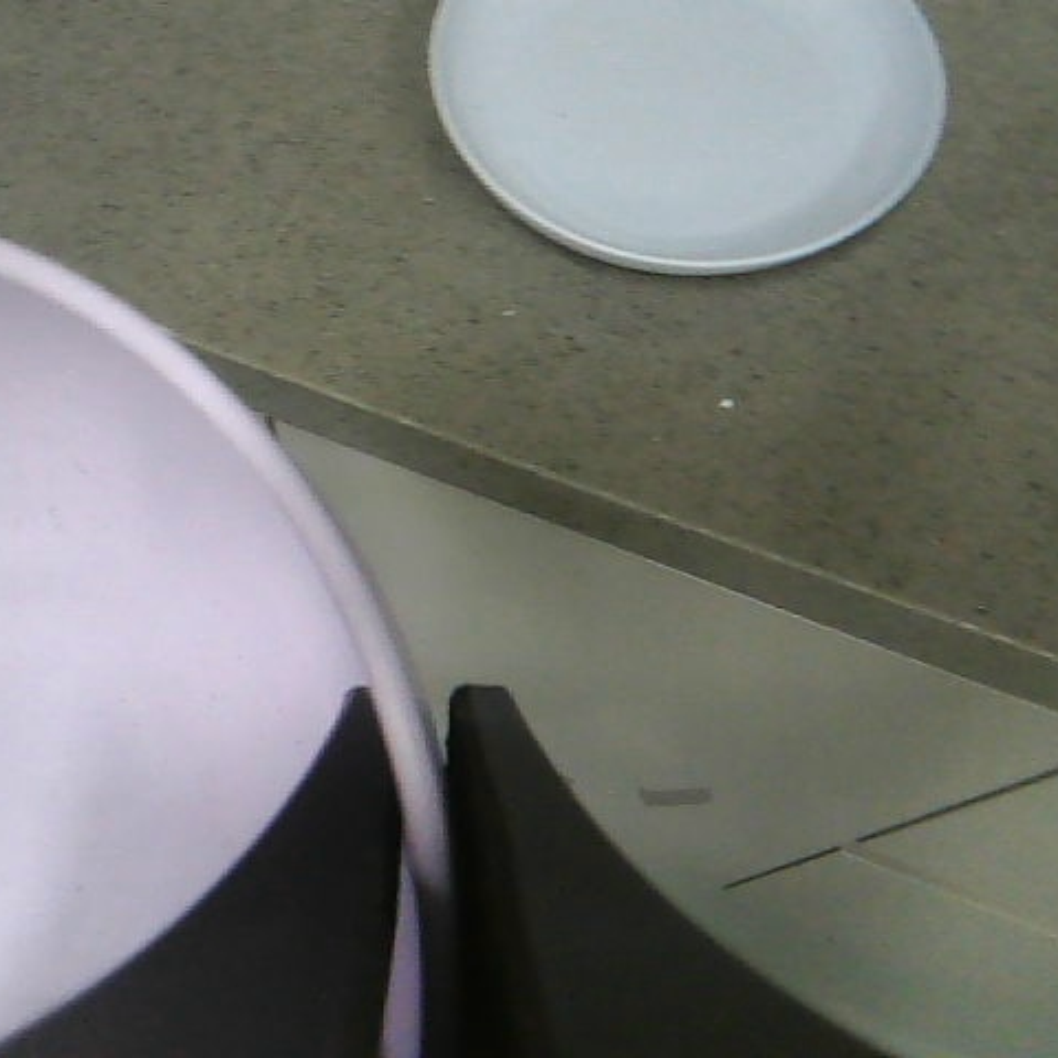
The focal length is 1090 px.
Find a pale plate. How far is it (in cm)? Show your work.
Pixel: (686, 124)
Edges: (448, 137), (942, 137)
Apparent size = 942 − 448 = 494 px
Physical size ≈ 20.9 cm
Distance = focal length × physical size / apparent size = 1090 × 20.9 / 494 = 46.1 cm
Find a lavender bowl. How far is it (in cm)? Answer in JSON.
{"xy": [14, 662], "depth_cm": 15.7}
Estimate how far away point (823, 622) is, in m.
0.398
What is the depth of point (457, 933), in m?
0.096
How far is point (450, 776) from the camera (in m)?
0.102
